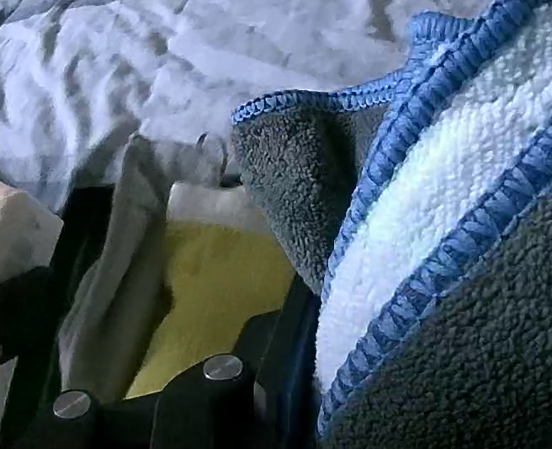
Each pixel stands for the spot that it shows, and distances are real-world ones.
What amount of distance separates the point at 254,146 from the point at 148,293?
0.199m

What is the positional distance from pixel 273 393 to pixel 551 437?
0.043 meters

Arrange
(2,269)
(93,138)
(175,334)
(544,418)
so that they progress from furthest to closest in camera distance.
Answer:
(93,138) → (175,334) → (2,269) → (544,418)

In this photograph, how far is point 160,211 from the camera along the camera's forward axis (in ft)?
1.113

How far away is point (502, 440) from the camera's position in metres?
0.065

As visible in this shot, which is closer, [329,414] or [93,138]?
[329,414]

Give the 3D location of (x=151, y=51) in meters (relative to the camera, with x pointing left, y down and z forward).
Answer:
(0.140, -0.178, 0.541)

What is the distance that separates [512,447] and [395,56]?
18.07 inches

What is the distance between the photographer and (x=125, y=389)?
27.3 cm

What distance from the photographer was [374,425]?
0.072m

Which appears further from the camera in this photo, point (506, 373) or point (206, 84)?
point (206, 84)

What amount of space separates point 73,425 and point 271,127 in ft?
0.268

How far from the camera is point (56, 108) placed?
19.18 inches

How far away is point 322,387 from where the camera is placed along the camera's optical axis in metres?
0.082

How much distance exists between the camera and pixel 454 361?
6.7cm

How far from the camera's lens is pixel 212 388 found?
0.081 m

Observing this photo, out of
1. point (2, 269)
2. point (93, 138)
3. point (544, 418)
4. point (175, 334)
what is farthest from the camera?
point (93, 138)

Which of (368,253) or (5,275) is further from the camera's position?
(5,275)

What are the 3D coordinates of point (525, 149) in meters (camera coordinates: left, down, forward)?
(-0.033, -0.010, 0.065)

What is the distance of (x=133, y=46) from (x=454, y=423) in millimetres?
564

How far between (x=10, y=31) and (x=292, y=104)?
0.685 metres

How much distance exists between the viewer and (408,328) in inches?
2.76

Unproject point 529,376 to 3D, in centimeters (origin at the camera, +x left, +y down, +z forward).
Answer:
(-3.3, 2.2, 6.4)
